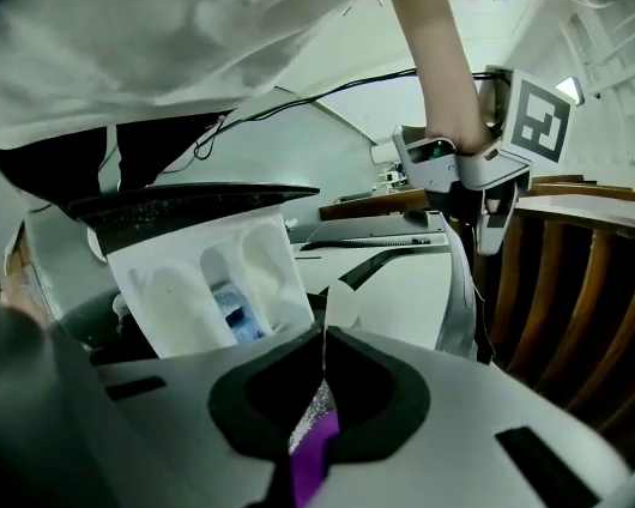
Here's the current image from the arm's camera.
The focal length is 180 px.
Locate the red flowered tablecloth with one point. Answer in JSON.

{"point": null}

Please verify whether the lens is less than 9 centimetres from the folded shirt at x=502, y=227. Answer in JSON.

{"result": null}

